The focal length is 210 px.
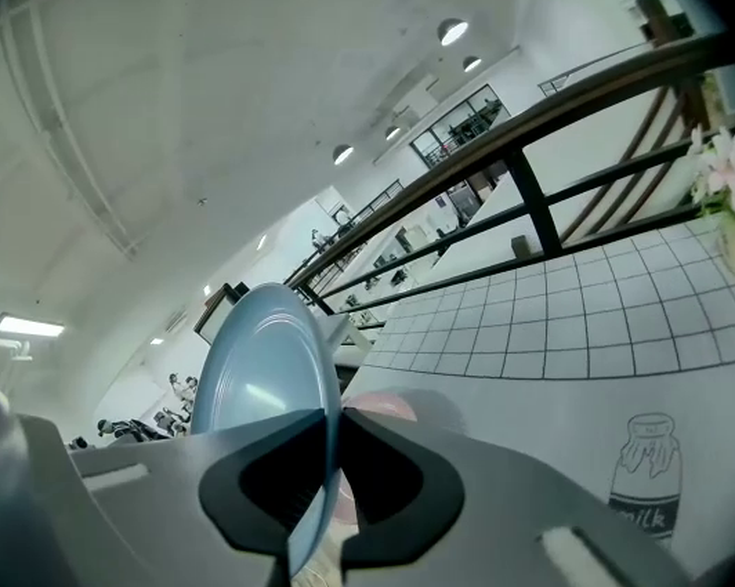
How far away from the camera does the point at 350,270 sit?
17.202 ft

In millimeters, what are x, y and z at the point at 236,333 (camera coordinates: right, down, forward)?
(-142, 43, 198)

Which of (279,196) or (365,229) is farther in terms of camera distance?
(279,196)

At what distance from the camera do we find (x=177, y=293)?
278.0 cm

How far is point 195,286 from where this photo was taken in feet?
9.903

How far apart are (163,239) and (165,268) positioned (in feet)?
1.695

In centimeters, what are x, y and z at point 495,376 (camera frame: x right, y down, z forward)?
(22.0, 13.6, 31.4)

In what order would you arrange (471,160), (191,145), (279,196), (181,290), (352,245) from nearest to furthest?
(471,160) < (352,245) < (191,145) < (181,290) < (279,196)

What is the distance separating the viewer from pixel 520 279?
43.0 centimetres

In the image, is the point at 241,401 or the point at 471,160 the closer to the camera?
the point at 241,401

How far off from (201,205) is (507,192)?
4.570 m

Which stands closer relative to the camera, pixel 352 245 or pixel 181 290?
pixel 352 245

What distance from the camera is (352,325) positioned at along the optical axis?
0.995 metres

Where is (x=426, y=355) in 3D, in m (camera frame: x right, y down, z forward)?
(0.137, 0.142, 0.464)

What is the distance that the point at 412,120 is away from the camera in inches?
202.26

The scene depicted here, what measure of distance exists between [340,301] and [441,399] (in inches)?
189.41

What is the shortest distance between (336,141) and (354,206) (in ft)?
6.297

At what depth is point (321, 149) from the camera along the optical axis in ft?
15.270

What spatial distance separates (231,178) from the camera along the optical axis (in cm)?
329.7

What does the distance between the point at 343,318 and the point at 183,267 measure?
3714 millimetres

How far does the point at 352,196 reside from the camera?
6041 millimetres

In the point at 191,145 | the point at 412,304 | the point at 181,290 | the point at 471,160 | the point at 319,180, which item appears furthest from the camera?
the point at 319,180

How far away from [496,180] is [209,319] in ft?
25.785
